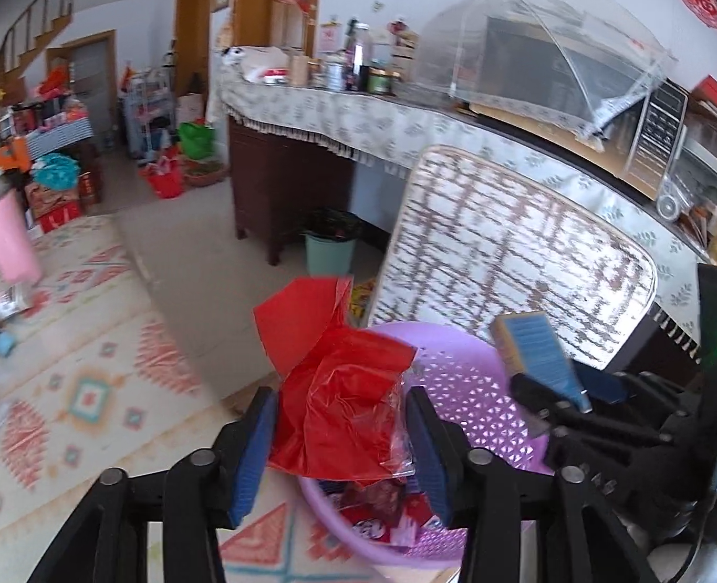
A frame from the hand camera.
depth order the spot at 110,401 vs the spot at 403,218 - farther: the spot at 403,218
the spot at 127,98 camera distance: 2468 millimeters
the spot at 293,419 distance from lens: 108 millimeters
sensor-to-spot at 225,297 distance: 1390 millimeters
